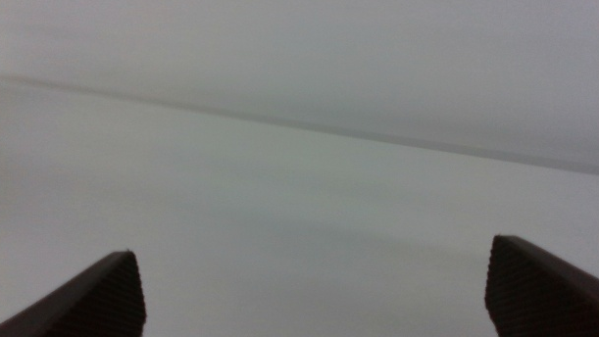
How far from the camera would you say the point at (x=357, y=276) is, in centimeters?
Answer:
around 41.2 cm
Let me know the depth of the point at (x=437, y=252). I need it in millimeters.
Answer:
around 440 mm
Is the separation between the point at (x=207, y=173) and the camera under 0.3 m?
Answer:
no
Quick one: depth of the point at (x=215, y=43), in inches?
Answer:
around 24.8 in
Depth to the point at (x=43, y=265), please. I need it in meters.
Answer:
around 0.401 m
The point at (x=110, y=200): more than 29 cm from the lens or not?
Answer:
yes
